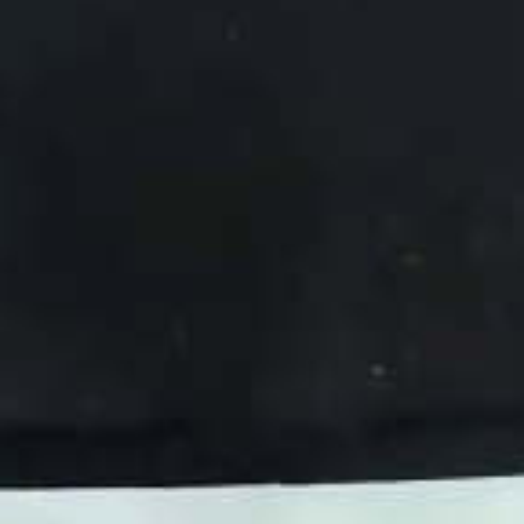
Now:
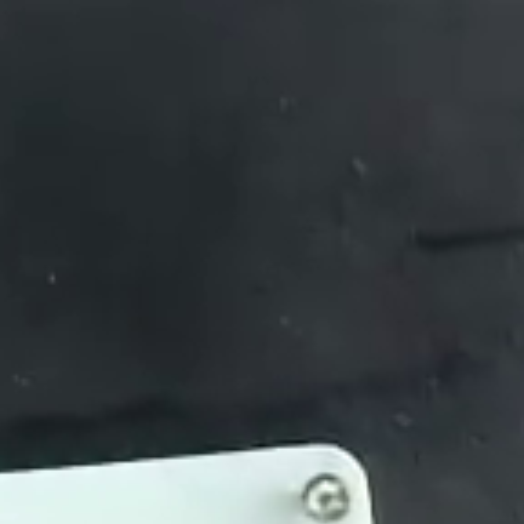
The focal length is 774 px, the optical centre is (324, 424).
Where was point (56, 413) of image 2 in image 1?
[421, 411]
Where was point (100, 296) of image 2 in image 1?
[467, 281]
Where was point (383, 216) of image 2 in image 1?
out of view
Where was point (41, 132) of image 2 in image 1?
[380, 82]
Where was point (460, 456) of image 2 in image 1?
out of view
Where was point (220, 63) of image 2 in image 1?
out of view
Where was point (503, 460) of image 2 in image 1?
out of view
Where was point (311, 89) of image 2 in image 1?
out of view
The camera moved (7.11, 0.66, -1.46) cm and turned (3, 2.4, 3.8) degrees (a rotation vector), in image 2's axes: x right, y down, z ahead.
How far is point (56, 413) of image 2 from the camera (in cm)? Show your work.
Match in image 1: (421, 411)
Lens distortion: too large to triangulate
Estimated depth ~ 16.3 cm
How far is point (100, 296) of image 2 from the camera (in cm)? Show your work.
Match in image 1: (467, 281)
Lens distortion: too large to triangulate
Estimated depth ~ 16.8 cm
